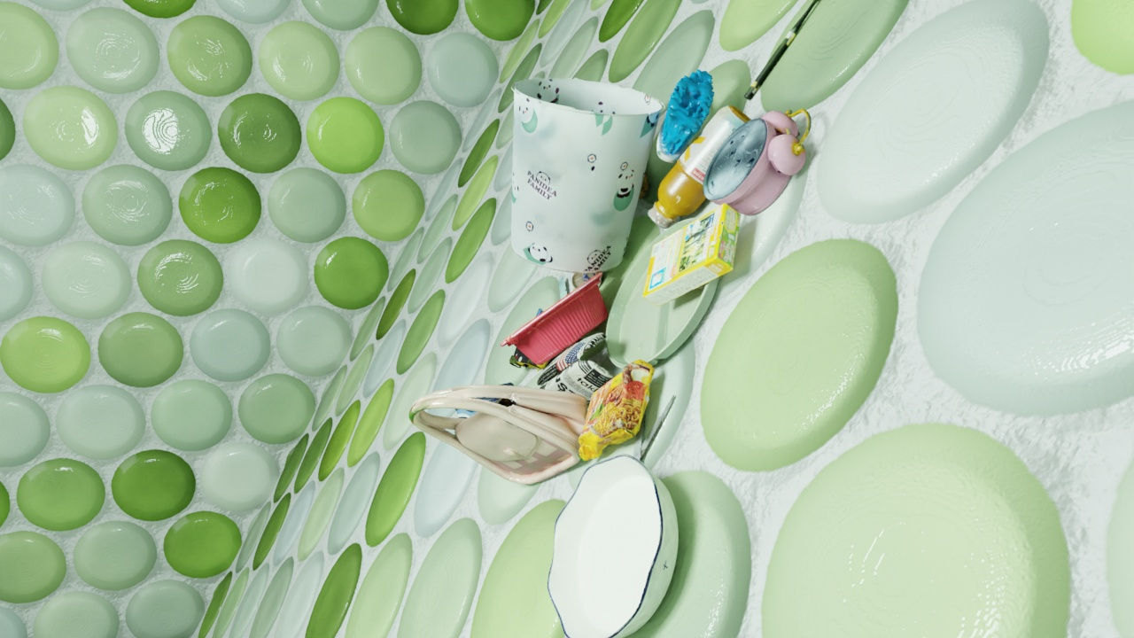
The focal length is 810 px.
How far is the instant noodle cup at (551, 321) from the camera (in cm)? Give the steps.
Endpoints: (511, 362), (602, 296)
True span ≈ 17.1 cm
Span in pixels = sqrt((602 - 511)^2 + (362 - 296)^2) = 112 px
Distance = focal length * true span / span in pixels = 810 * 17.1 / 112 = 123.7 cm
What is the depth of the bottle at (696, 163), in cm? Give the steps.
Endpoints: (741, 111), (657, 226)
True span ≈ 19.8 cm
Span in pixels = sqrt((741 - 657)^2 + (226 - 111)^2) = 142 px
Distance = focal length * true span / span in pixels = 810 * 19.8 / 142 = 112.9 cm
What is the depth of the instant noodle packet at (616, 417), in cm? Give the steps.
Endpoints: (650, 364), (582, 460)
True span ≈ 15.1 cm
Span in pixels = sqrt((650 - 582)^2 + (460 - 364)^2) = 118 px
Distance = focal length * true span / span in pixels = 810 * 15.1 / 118 = 103.7 cm
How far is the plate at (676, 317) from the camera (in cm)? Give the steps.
Endpoints: (692, 219), (609, 352)
True span ≈ 21.3 cm
Span in pixels = sqrt((692 - 609)^2 + (352 - 219)^2) = 157 px
Distance = focal length * true span / span in pixels = 810 * 21.3 / 157 = 109.9 cm
